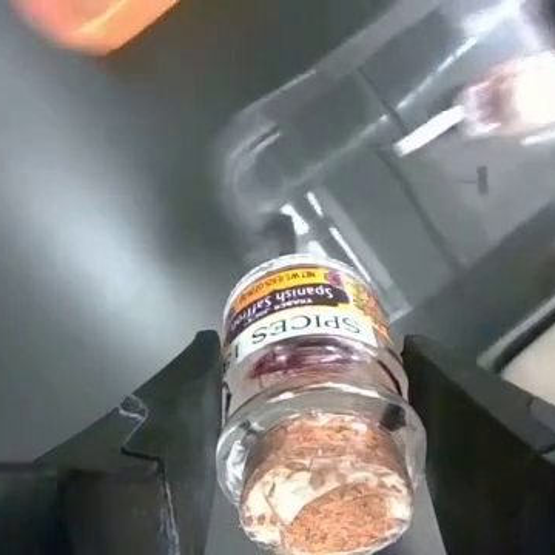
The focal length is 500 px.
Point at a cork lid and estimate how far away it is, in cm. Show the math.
Pixel: (329, 483)
Opposite edges: (244, 484), (410, 484)
Size in the image = 410 - 244 = 166 px
Actual size ≈ 2.7 cm
Depth = focal length * actual size / size in the image = 500 * 2.7 / 166 = 8.1 cm
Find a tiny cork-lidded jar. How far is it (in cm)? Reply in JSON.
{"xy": [302, 387], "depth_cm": 8.6}
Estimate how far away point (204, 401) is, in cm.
8.1
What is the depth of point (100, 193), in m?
0.301
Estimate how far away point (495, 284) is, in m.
0.344
